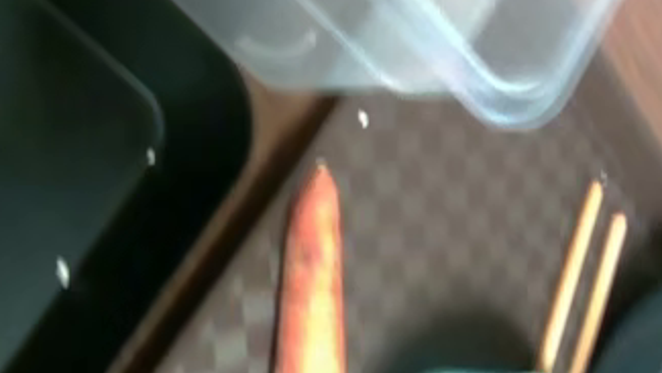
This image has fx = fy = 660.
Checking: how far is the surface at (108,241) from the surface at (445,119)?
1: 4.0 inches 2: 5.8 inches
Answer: 2
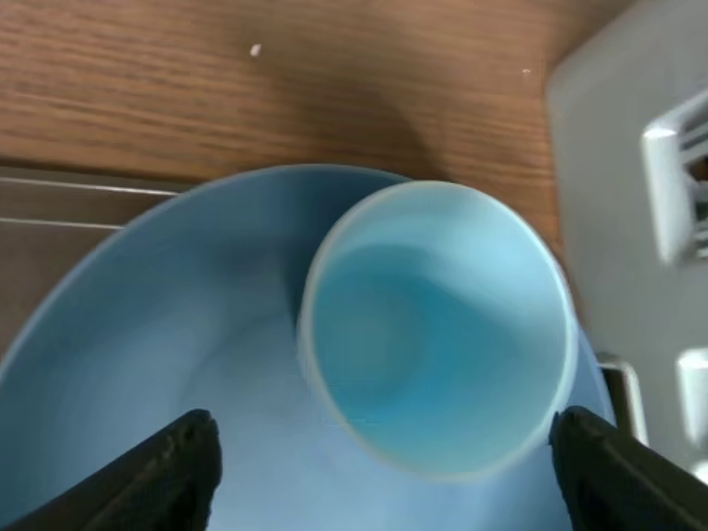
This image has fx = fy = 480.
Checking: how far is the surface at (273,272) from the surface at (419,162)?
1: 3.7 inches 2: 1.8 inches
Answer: 1
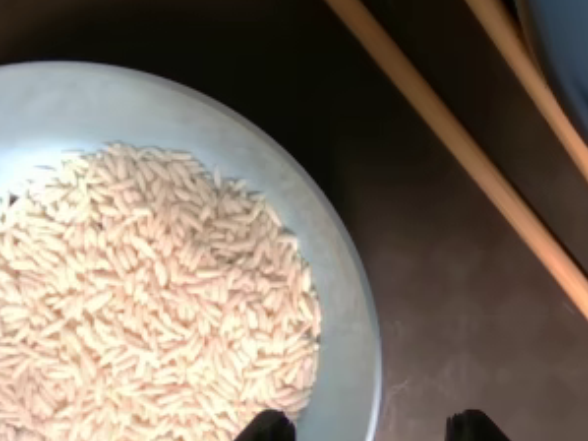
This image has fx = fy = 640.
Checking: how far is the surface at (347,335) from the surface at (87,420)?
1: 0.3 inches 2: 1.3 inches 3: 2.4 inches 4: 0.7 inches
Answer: 3
